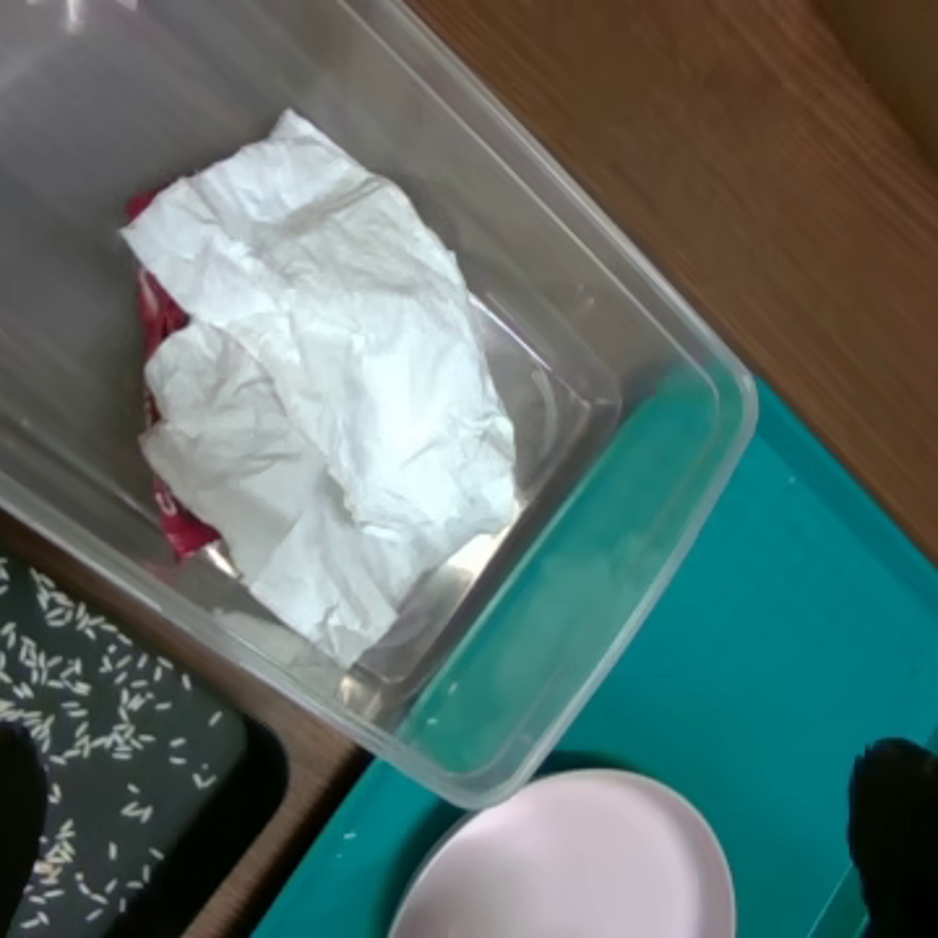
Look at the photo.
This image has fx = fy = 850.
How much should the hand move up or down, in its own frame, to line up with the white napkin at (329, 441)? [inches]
2.1 down
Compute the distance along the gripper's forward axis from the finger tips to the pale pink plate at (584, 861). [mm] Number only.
216
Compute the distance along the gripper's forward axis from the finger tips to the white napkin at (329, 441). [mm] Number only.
207
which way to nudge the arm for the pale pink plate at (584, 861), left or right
right
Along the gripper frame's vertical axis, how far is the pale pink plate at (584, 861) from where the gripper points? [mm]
280 down
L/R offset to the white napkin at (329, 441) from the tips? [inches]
1.7 to the left
